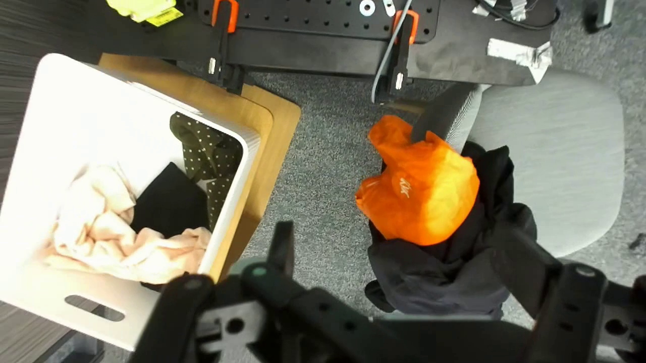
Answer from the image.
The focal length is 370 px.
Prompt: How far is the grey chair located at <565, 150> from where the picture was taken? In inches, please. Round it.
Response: 33 in

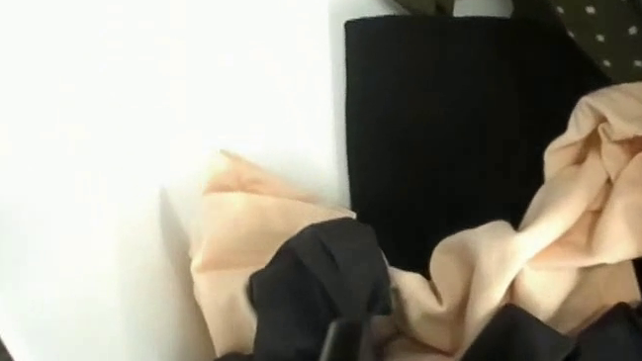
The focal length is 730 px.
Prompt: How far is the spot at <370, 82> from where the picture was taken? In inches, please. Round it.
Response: 15 in

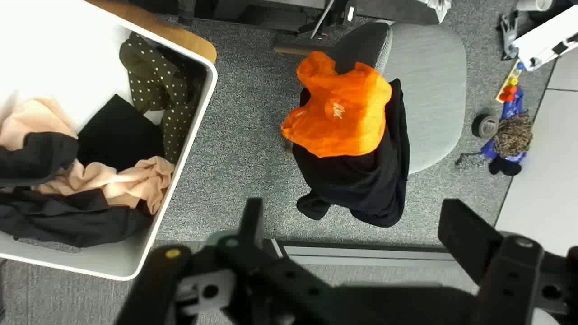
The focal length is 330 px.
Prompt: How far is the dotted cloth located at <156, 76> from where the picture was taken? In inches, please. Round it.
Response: 22 in

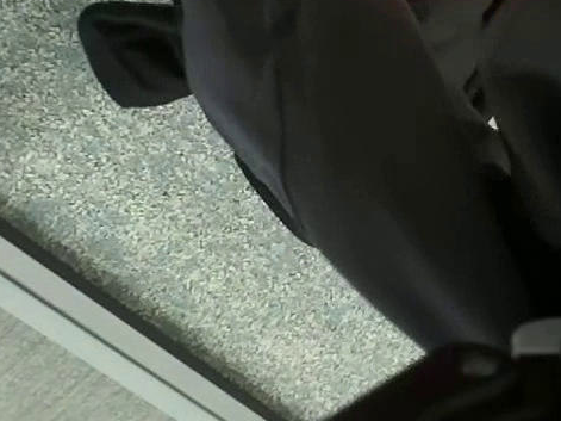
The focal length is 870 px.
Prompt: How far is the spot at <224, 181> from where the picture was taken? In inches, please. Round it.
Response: 55 in

